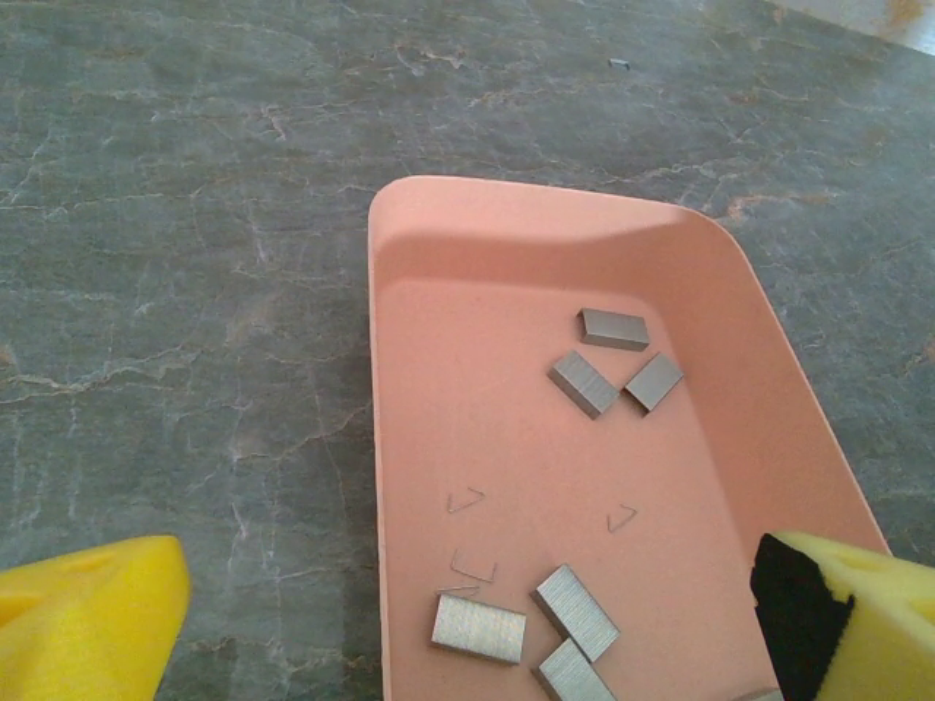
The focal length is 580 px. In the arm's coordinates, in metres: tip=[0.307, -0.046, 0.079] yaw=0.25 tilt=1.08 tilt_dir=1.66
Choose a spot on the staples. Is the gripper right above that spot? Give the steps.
Staples: at (596, 380)
Going straight down, the gripper lands at: (396, 631)
Gap right in the picture ~ 0.064 m
Gap up in the picture ~ 0.082 m
Picture right, in the arm's axes = (cos(yaw), sin(yaw)) = (cos(0.25), sin(0.25)) = (0.969, 0.247)
Picture up, in the arm's axes = (-sin(yaw), cos(yaw)) = (-0.247, 0.969)
Move = gap right * picture right + gap up * picture up = 0.064 * (0.969, 0.247) + 0.082 * (-0.247, 0.969) = (0.042, 0.095) m
Goal = tip + move = (0.307, -0.046) + (0.042, 0.095) = (0.349, 0.049) m
Length of the move = sqrt(0.042**2 + 0.095**2) = 0.104 m
Lined up (within 0.02 m)? 0.104 >= 0.02, so no
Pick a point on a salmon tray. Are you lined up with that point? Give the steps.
Salmon tray: at (439, 338)
Going straight down, the gripper lands at: (396, 631)
Gap right in the picture ~ 0.009 m
Gap up in the picture ~ 0.093 m
Picture right, in the arm's axes = (cos(yaw), sin(yaw)) = (cos(0.25), sin(0.25)) = (0.969, 0.247)
Picture up, in the arm's axes = (-sin(yaw), cos(yaw)) = (-0.247, 0.969)
Move = gap right * picture right + gap up * picture up = 0.009 * (0.969, 0.247) + 0.093 * (-0.247, 0.969) = (-0.014, 0.092) m
Goal = tip + move = (0.307, -0.046) + (-0.014, 0.092) = (0.293, 0.046) m
Length of the move = sqrt((-0.014)**2 + 0.092**2) = 0.093 m
Lined up (within 0.02 m)? 0.093 >= 0.02, so no
